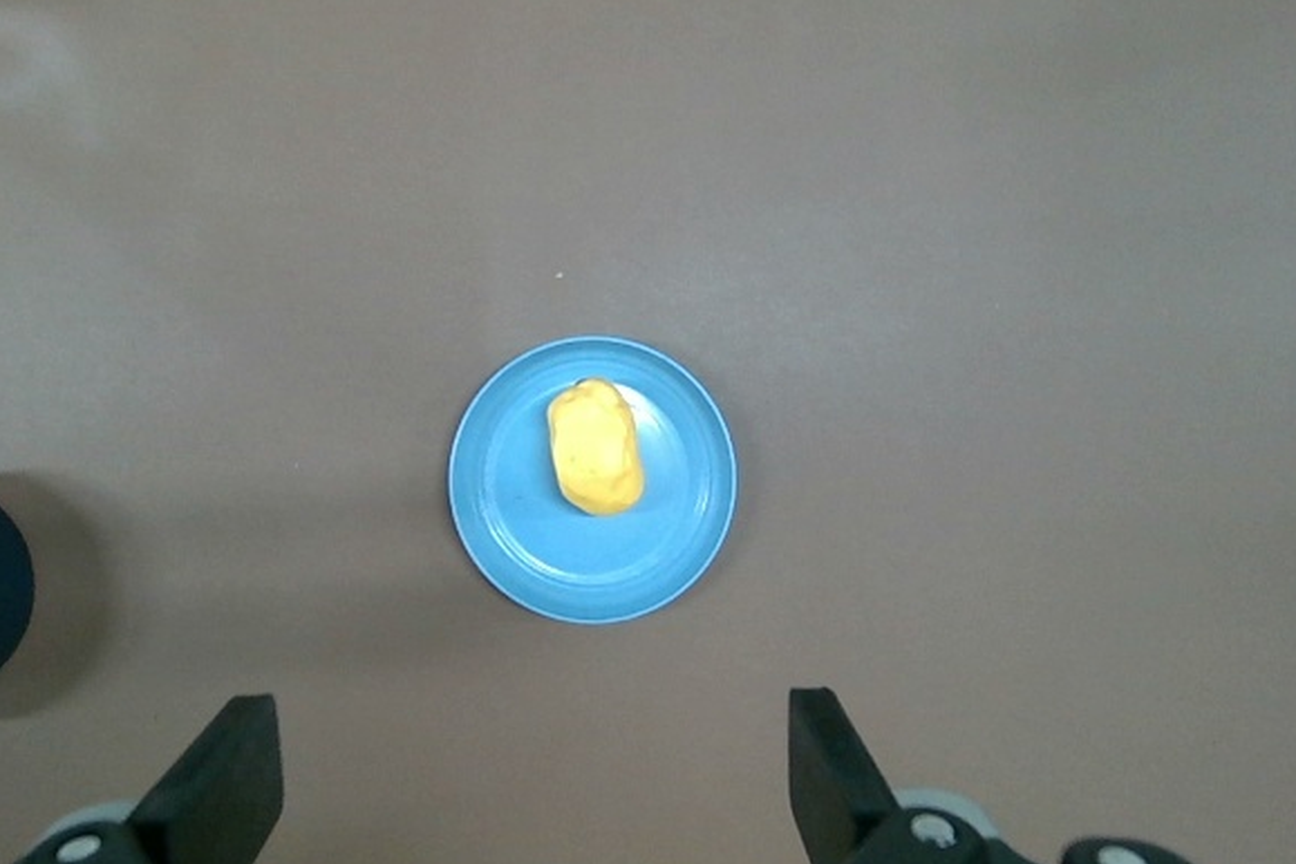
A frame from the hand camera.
Measured along its longest side, the yellow potato is about 89 millimetres.
In reality, the light-blue plate is 199 millimetres wide.
The breadth of the yellow potato is about 54 millimetres.
